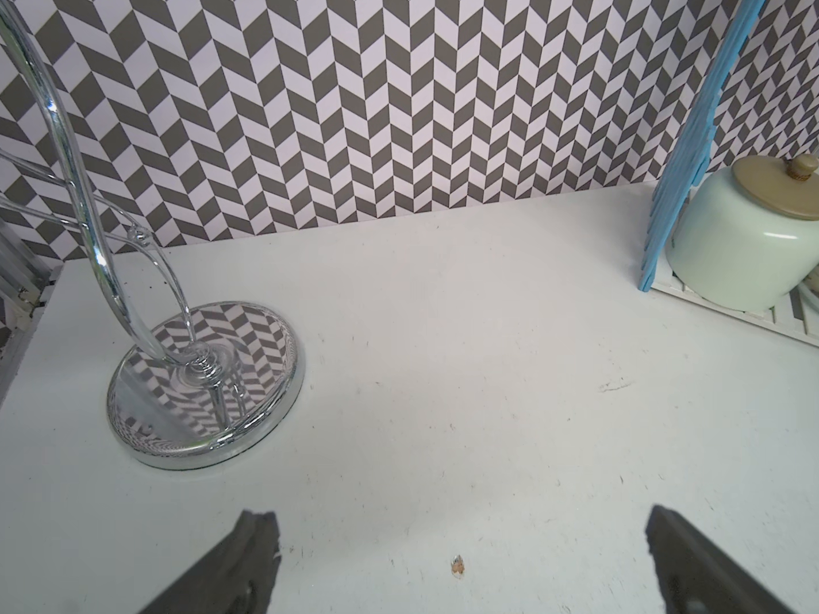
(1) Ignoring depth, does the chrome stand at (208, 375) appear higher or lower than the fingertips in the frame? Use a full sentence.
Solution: The chrome stand at (208, 375) is higher in the frame.
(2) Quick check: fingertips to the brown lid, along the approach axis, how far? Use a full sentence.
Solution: The gripper's remaining advance to be level with the brown lid is 12.2 inches.
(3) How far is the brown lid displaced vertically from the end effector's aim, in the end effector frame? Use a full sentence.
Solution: In the wrist camera image, the vertical offset of the brown lid from the gripper's pointing line is 0.7 inches up.
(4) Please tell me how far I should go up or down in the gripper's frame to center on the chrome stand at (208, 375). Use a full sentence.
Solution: The TCP, moving up or down in the gripper's frame to center on the chrome stand at (208, 375), needs to go 4.4 inches down.
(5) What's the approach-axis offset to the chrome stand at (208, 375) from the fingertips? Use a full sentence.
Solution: Ignoring sideways offset, the chrome stand is ahead of the fingertips along the gripper's axis by 7.9 inches.
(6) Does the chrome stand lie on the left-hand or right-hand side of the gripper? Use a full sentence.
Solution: Relative to my fingers, the chrome stand is on my left.
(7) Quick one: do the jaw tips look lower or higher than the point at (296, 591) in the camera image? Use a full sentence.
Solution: In the camera image, the jaw tips appear higher than the point at (296, 591).
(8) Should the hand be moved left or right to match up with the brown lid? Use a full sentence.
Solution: The lateral correction needed for the brown lid is to the right.
